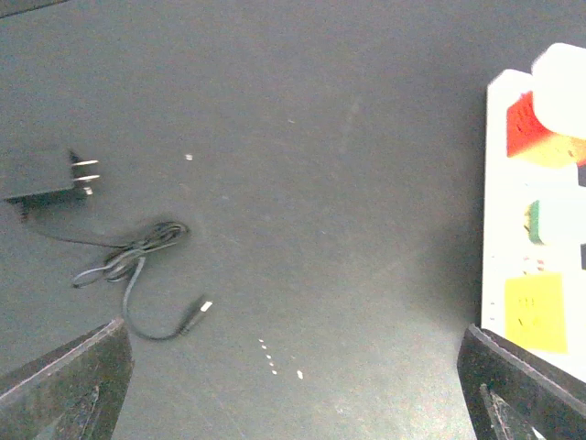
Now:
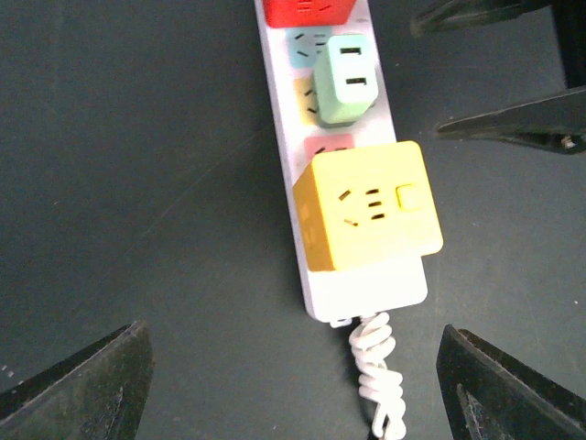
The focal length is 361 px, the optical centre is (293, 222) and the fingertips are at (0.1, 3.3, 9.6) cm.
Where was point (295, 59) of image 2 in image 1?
[521, 186]
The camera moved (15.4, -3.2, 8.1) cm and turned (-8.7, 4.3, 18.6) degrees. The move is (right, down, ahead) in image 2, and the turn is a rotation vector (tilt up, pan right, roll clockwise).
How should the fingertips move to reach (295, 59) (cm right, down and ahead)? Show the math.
Same point in image 1: (521, 186)
Lens distortion: small
With the camera's turn undone = (521, 186) rotated by (8.7, -4.3, -18.6) degrees = (462, 65)
Shift in x = 462 - 295 = 167 px
Pixels from centre = 462 - 293 = 169 px
Depth = (focal length × move right - pixels from centre × move ahead) / shift = (361 × 15.4 - 169 × 8.1) / 167 = (5559.4 - 1368.9) / 167 = 4190.5 / 167 = 25.1 cm
Right of the camera ≈ 0.1 cm
Down from the camera ≈ -11.5 cm
Offset = (right, down, depth) - fingertips = (0.1, -11.5, 25.1) - (0.1, 3.3, 9.6) = (0.0, -14.8, 15.5) cm
Is that point where the fingertips would close? no
